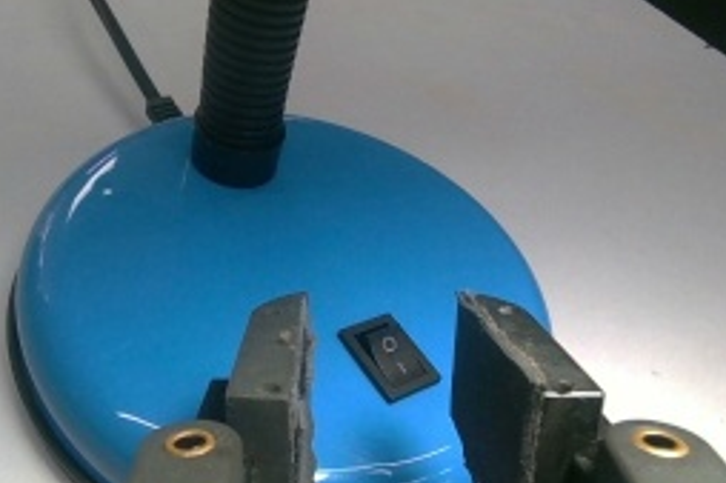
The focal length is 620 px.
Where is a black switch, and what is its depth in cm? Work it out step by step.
Pixel: (390, 358)
Edges: (363, 321), (414, 389)
Apparent size = √((414 − 363)² + (389 − 321)²) = 85 px
Actual size ≈ 2.0 cm
Distance from the camera = focal length × actual size / apparent size = 620 × 2.0 / 85 = 14.6 cm
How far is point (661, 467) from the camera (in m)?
0.065
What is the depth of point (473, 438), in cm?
9.5
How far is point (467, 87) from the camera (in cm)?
29.0
